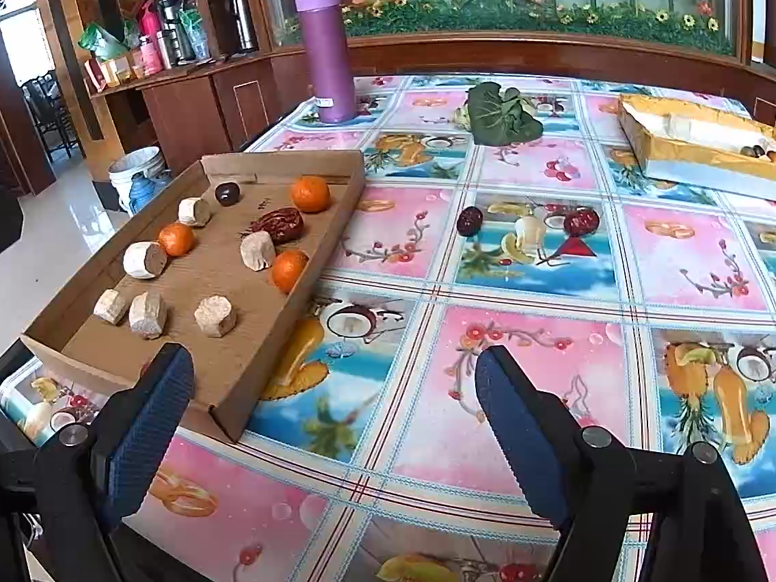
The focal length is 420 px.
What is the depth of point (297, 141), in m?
0.578
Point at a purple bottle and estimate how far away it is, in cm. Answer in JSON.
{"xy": [326, 49], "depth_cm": 55.6}
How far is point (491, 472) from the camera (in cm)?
17.2
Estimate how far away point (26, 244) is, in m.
2.238
